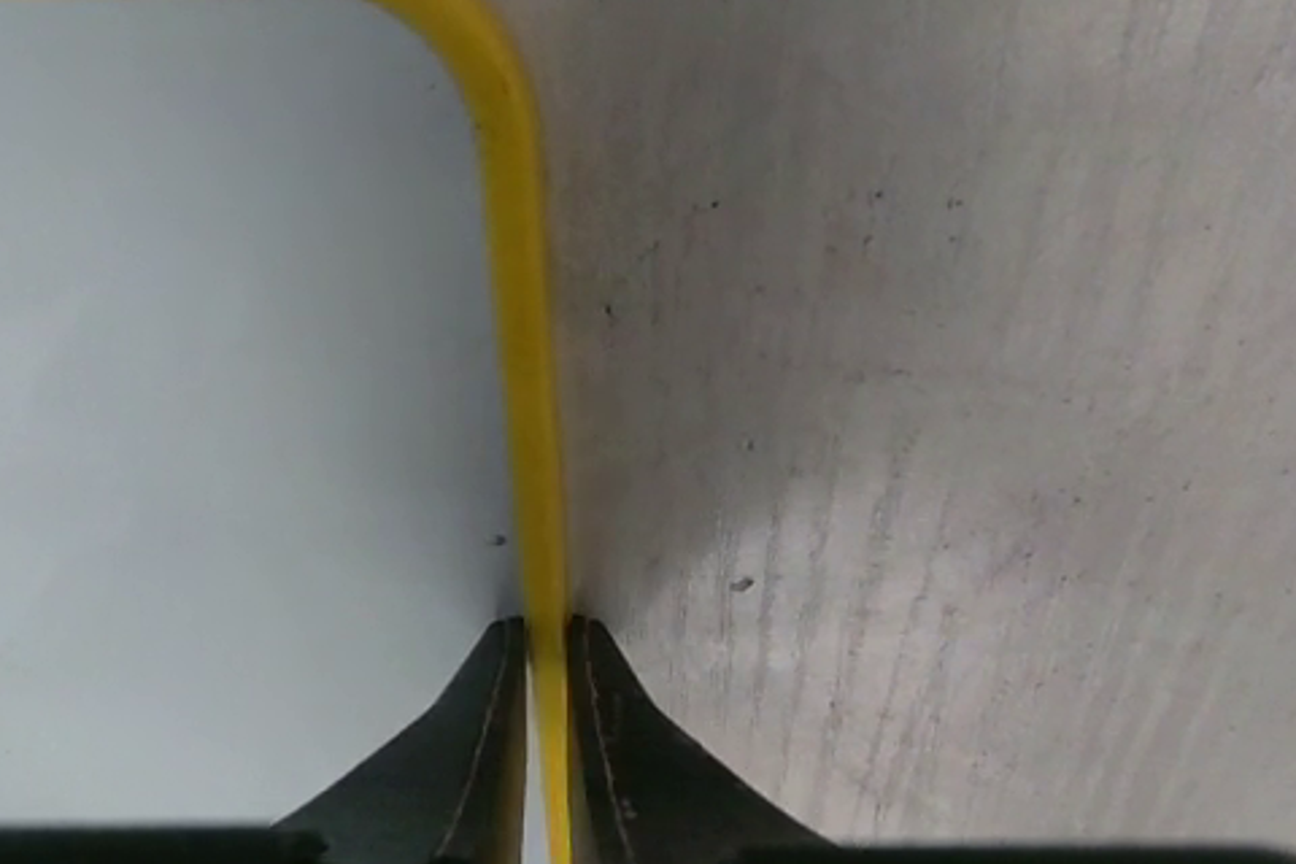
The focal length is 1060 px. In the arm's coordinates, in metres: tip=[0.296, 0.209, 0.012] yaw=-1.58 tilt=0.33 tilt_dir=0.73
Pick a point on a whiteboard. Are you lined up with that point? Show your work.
Whiteboard: at (93, 341)
Going straight down, the gripper lands at: (551, 628)
Offset right in the image ≈ -0.060 m
Offset up in the image ≈ 0.041 m
Image right, in the arm's axes = (cos(yaw), sin(yaw)) = (cos(-1.58), sin(-1.58)) = (-0.009, -1.000)
Image up, in the arm's axes = (-sin(yaw), cos(yaw)) = (1.000, -0.009)
Move = offset right × image right + offset up × image up = -0.060 × (-0.009, -1.000) + 0.041 × (1.000, -0.009) = (0.042, 0.060) m
New position = tip + move = (0.296, 0.209) + (0.042, 0.060) = (0.338, 0.269) m
Distance to move = √(0.042² + 0.060²) = 0.073 m
Lined up (within 0.02 m)? 0.073 ≥ 0.02, so no
